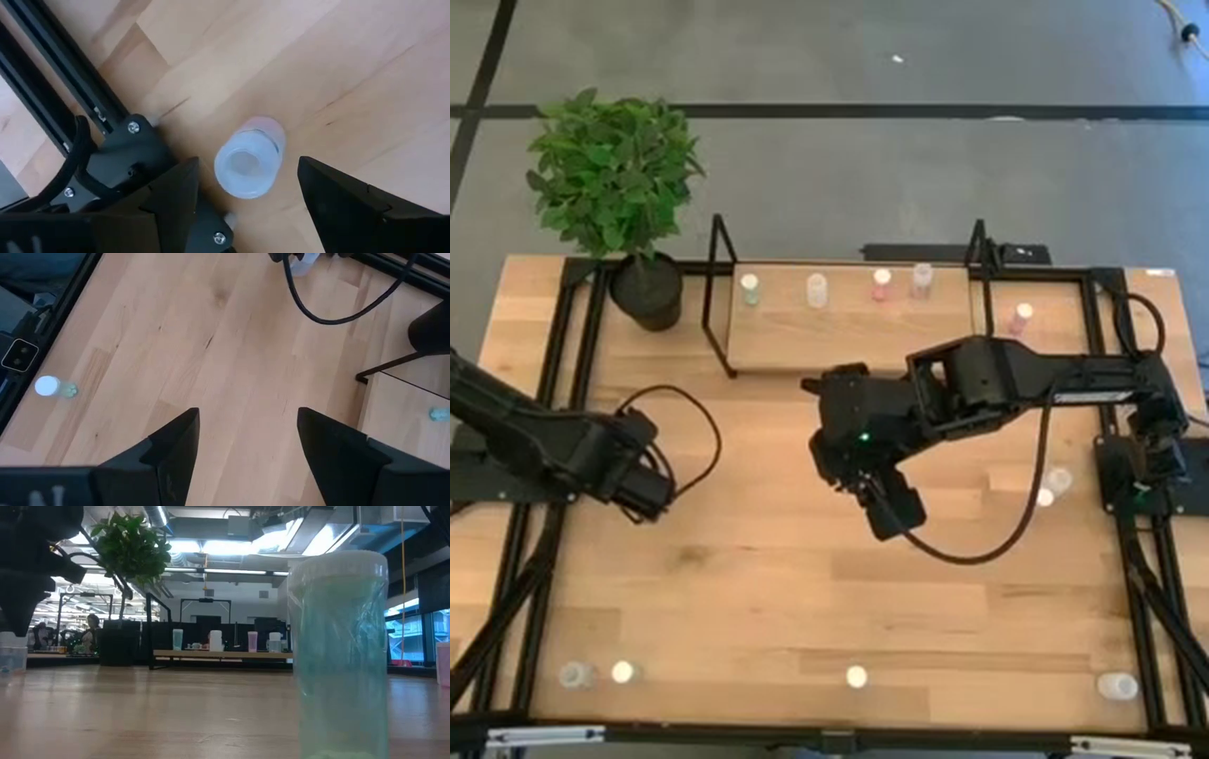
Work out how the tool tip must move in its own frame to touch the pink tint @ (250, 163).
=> Right by 0.2 cm, up by 0.0 cm, forward by 0.4 cm.
